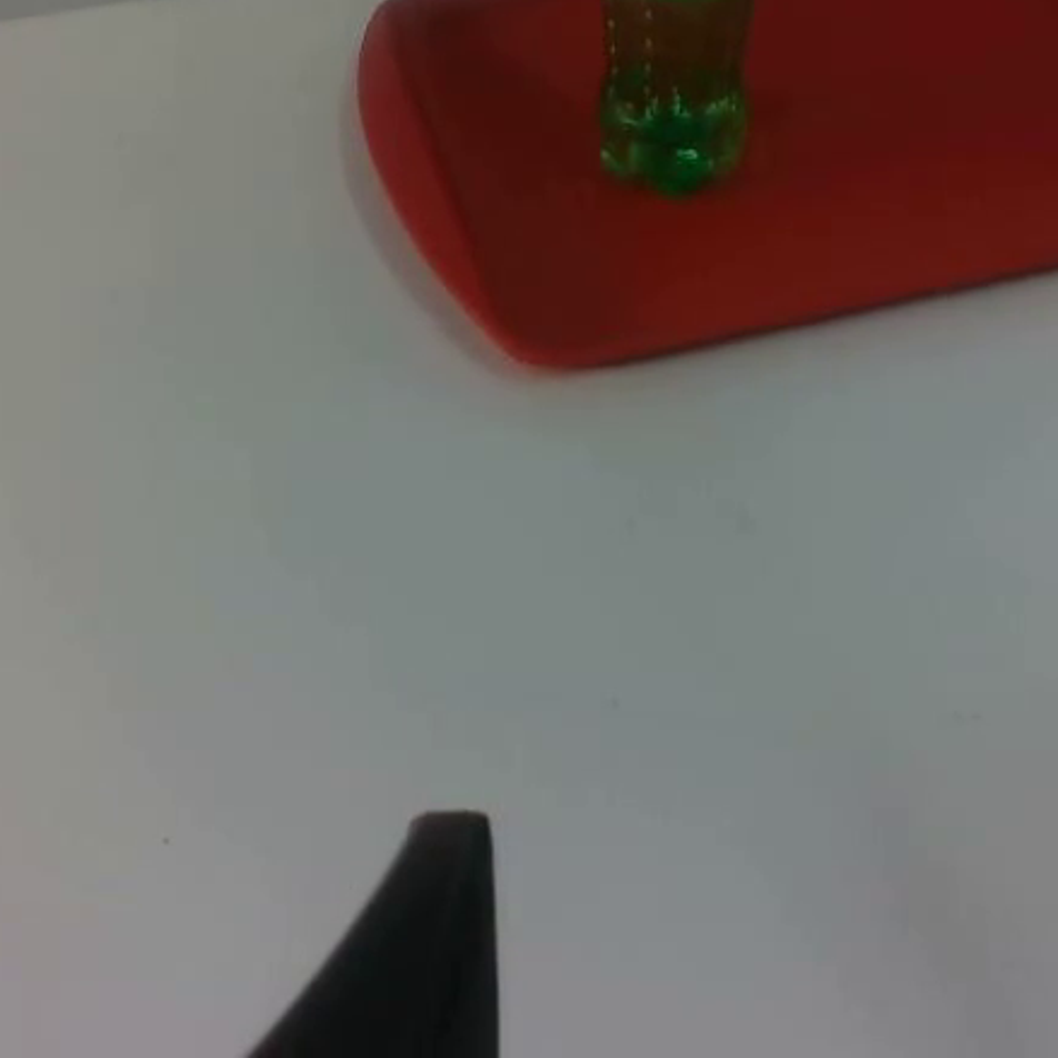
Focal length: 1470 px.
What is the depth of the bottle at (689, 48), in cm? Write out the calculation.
Real size: about 5.3 cm
Endpoints: (606, 48), (743, 48)
Apparent size = 743 - 606 = 137 px
Depth = focal length * real size / apparent size = 1470 * 5.3 / 137 = 56.9 cm
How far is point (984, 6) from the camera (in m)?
0.705
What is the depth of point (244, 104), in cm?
67.0
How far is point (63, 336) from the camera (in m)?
0.573
